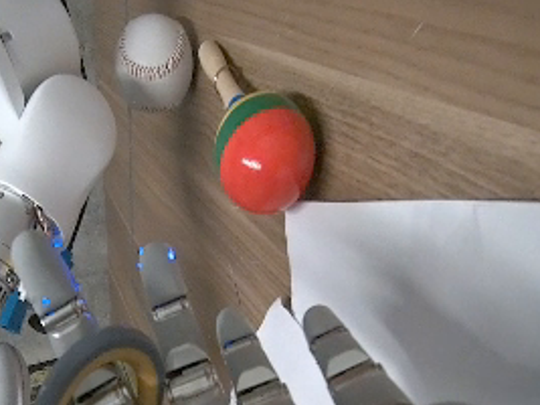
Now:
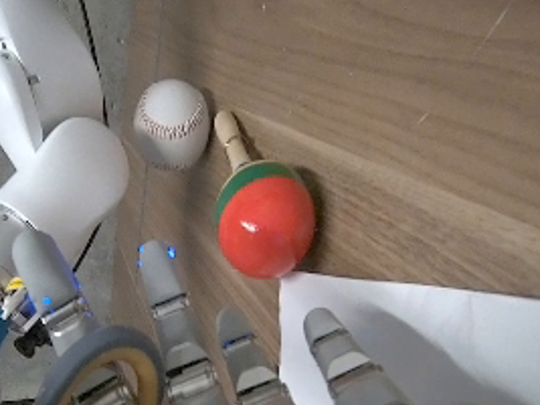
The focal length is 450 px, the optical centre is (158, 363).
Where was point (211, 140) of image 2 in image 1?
[196, 73]
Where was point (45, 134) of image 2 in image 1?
[26, 98]
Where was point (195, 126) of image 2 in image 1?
[179, 61]
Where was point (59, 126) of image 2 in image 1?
[40, 87]
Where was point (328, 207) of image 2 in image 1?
[326, 132]
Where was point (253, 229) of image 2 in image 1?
[255, 166]
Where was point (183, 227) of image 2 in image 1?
[177, 170]
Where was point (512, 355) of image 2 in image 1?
[518, 257]
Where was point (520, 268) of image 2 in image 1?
[522, 172]
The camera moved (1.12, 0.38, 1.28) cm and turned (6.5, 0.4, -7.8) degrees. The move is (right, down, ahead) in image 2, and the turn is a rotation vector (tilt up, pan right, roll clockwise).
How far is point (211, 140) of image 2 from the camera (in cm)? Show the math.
In image 1: (196, 73)
Lens distortion: small, but non-square pixels can throw off triangulation
Depth ≈ 41.8 cm
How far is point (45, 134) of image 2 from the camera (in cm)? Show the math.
In image 1: (26, 98)
Lens distortion: small, but non-square pixels can throw off triangulation
Depth ≈ 35.6 cm
